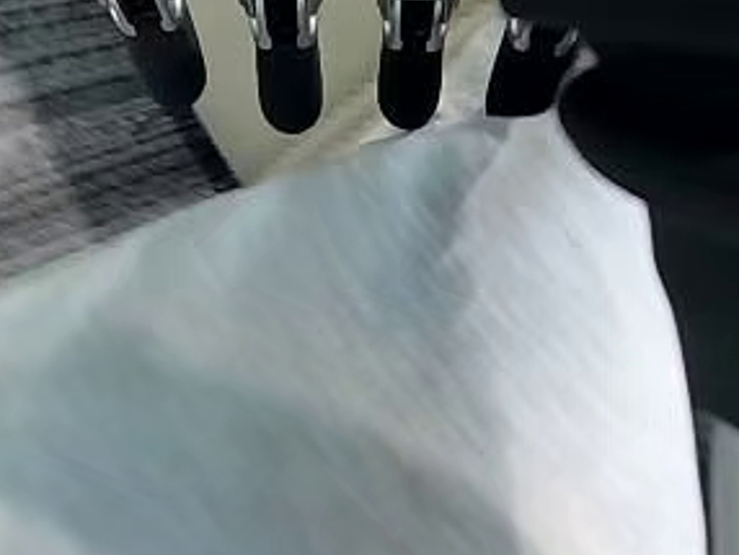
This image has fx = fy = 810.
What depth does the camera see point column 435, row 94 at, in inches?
6.1
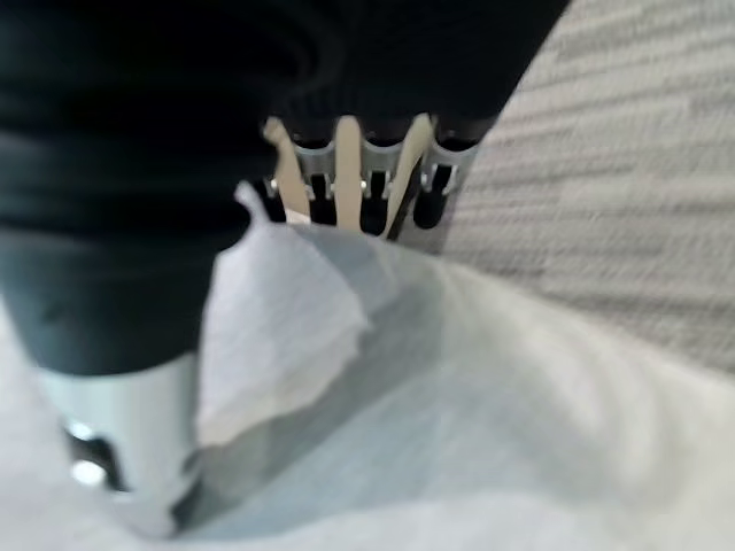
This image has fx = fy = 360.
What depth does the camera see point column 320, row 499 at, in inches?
4.1
